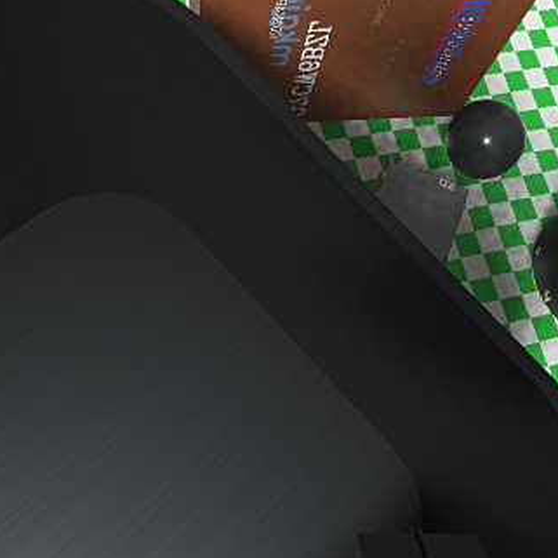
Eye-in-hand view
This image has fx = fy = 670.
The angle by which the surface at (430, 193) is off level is 0 deg.
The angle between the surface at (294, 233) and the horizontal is 90 deg.
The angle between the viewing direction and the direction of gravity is 23 deg.
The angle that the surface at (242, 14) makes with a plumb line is 0 deg.
